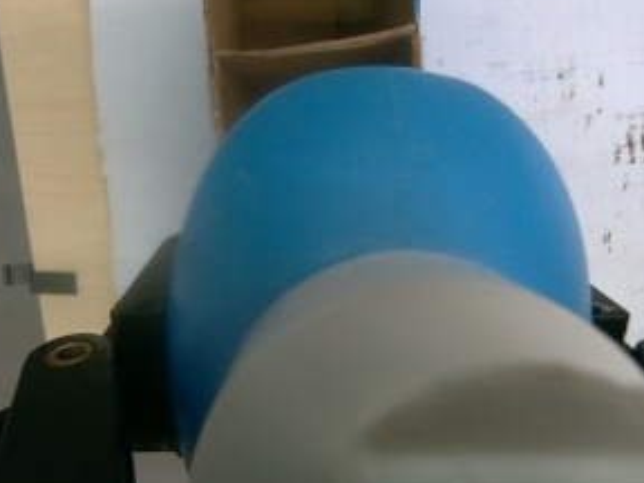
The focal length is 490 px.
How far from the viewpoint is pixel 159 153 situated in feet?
1.309

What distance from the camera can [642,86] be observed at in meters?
0.390

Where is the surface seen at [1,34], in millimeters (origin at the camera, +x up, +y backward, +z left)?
(173, -390, 268)

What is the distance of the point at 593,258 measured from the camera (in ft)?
1.360

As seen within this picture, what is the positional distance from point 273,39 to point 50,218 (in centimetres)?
24.9

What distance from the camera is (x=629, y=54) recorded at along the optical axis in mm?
386

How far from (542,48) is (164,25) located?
296mm

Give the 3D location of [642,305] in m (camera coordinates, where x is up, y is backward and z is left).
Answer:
(-0.054, -0.422, -0.270)

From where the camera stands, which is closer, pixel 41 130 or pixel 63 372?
pixel 63 372

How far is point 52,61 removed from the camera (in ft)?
1.285

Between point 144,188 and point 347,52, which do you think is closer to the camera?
point 347,52

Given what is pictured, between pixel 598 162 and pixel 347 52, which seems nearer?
pixel 347 52

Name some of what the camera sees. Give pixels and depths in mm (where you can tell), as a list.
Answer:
- bottle [381,202]
- white cap [446,403]
- cardboard divider [314,43]
- box [314,12]: 375 mm

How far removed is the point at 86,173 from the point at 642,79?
1.503 feet

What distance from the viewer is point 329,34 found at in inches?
14.90

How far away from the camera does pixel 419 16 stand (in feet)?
0.729

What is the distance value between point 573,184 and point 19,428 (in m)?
0.423

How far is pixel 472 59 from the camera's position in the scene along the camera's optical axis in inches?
15.13
